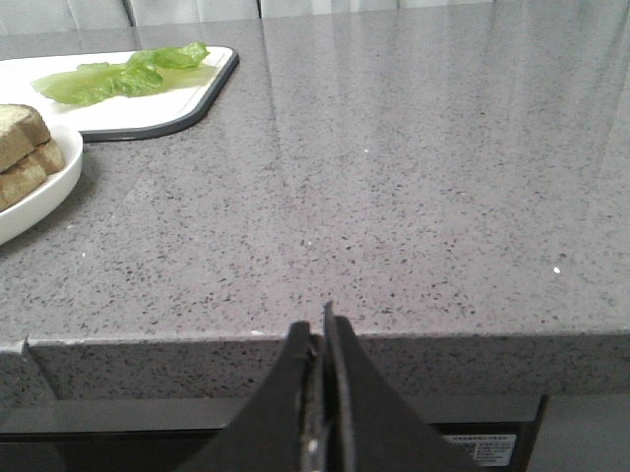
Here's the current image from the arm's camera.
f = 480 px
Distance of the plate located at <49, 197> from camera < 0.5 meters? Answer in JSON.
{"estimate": true}
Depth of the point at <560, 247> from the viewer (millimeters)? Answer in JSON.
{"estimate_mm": 227}
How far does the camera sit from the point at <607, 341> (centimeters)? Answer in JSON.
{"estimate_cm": 18.6}
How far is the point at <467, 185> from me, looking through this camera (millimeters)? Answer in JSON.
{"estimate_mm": 279}
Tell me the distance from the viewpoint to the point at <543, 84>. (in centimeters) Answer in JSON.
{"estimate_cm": 40.7}
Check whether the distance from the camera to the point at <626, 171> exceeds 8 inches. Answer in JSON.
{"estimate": true}
